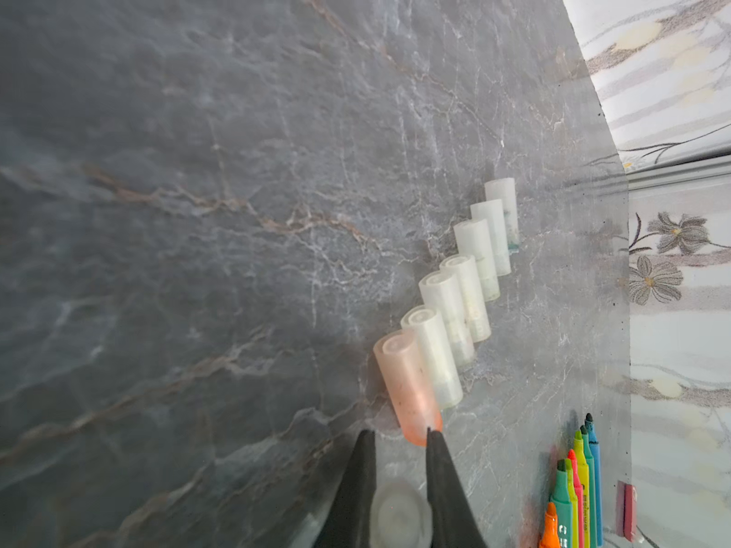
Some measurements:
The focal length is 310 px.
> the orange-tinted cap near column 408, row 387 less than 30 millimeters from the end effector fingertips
yes
